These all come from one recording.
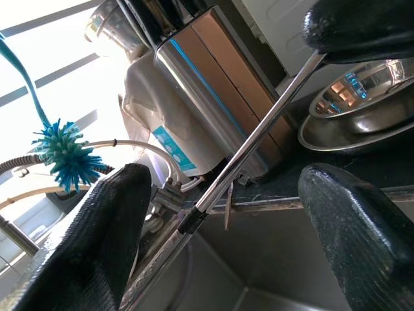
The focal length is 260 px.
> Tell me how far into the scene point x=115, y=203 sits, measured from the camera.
~68 millimetres
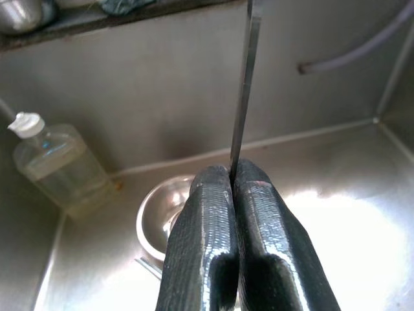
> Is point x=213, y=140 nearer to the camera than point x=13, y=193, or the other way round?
Point x=13, y=193
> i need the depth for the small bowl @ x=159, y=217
~339 millimetres
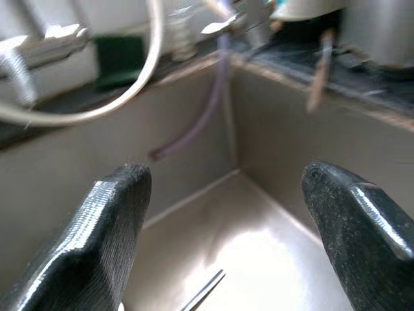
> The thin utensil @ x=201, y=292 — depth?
~342 millimetres
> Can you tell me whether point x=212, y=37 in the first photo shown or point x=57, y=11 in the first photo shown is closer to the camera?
Point x=212, y=37 in the first photo shown
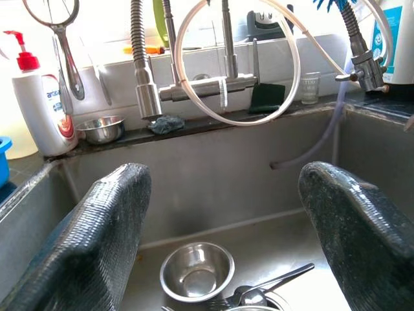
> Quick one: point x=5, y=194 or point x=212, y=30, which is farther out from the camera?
Point x=212, y=30
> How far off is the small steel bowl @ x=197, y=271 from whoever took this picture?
~445 millimetres
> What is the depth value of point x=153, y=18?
~473 millimetres
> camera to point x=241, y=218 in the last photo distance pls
~547 millimetres
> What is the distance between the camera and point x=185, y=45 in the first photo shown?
~335 millimetres
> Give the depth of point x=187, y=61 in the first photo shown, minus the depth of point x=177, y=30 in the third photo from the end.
59 millimetres
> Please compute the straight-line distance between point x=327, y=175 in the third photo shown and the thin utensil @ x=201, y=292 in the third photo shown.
~315 millimetres
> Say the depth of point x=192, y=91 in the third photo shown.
~360 millimetres
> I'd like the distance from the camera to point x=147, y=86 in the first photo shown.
~435 millimetres
